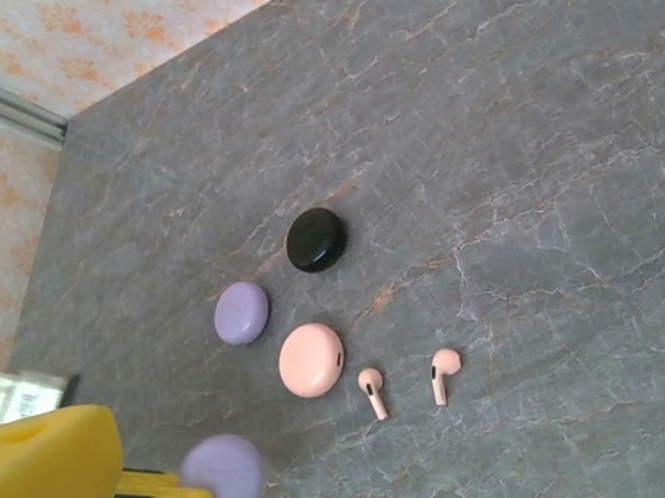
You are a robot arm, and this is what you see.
Q1. Would the gripper have to move left or right to meet the tiny pink earbud at <446, 363>?
A1. right

Q2. Would the gripper have to move left or right to meet the pink round charging case at <312, 349>?
A2. left

Q3. How far does the hand have to reach forward to get level with the pink round charging case at <312, 349>? A rough figure will do. Don't use digits.
A3. twenty-four centimetres

Q4. Would moving the gripper 9 centimetres in its pointing direction leave it still before the tiny pink earbud at <446, 363>?
A4. yes

